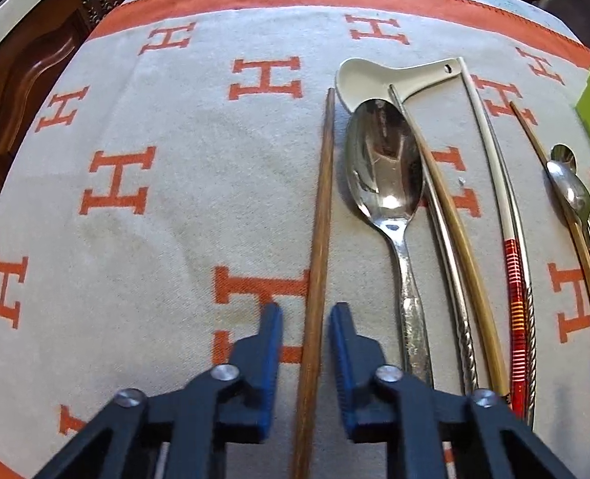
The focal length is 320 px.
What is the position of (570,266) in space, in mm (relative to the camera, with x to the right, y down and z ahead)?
(161, 16, 131)

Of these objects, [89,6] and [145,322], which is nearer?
[145,322]

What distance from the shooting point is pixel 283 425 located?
0.369 feet

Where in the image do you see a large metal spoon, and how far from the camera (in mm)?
(384,165), 135 mm

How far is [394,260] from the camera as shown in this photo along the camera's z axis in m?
0.14

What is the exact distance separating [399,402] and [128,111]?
219mm

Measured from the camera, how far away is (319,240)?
0.14m

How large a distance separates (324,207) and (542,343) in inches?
5.31

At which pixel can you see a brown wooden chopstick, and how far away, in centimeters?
[320,216], 14.6 centimeters

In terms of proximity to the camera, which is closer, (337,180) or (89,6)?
(337,180)

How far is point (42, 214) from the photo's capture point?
153 millimetres

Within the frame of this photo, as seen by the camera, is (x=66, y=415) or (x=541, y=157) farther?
(x=541, y=157)

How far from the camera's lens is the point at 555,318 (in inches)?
4.79

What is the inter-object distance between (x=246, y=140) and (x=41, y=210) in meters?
0.14

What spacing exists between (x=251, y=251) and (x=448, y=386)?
0.354 ft

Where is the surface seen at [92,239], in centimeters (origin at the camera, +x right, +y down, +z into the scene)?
(-11.0, 0.0, 14.6)

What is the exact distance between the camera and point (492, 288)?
13.0 cm

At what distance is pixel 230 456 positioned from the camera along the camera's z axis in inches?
4.22

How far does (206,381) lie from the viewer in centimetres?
7.6

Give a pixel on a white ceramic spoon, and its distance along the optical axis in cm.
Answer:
(384, 75), 17.0 cm
